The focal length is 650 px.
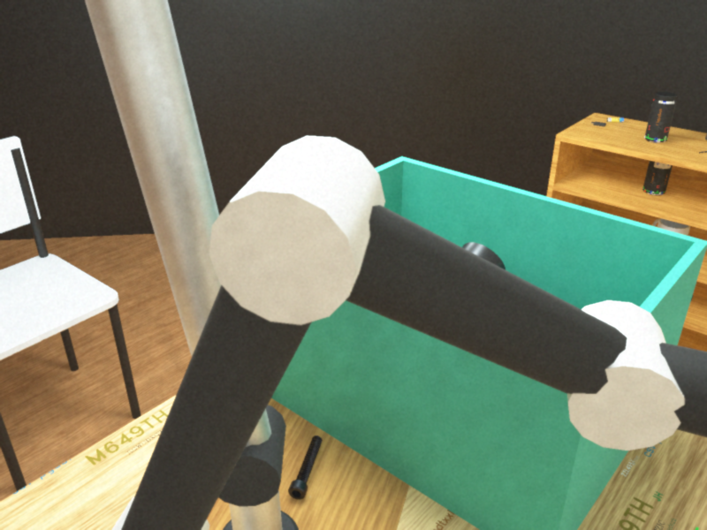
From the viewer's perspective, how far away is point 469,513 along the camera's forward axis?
626 millimetres

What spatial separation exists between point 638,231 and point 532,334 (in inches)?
18.40

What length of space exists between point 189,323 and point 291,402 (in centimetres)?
35.0

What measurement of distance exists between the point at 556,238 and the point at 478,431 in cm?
30.3

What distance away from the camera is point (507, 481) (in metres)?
0.575

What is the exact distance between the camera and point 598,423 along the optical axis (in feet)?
1.149

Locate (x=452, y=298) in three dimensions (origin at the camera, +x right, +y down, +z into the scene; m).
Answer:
(0.043, 0.015, 0.284)

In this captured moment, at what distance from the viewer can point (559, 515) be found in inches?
21.60

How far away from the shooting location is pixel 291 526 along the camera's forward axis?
0.589 m

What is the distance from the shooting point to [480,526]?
623 millimetres

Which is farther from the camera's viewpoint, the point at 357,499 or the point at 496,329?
the point at 357,499

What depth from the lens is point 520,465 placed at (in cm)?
55.7

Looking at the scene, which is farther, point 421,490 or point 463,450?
point 421,490

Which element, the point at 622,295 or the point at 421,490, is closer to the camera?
the point at 421,490

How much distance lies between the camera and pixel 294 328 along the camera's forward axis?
0.280m

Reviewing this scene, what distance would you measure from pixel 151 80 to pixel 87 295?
1.655 metres

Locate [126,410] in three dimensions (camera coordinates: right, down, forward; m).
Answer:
(-0.743, 0.476, 2.115)
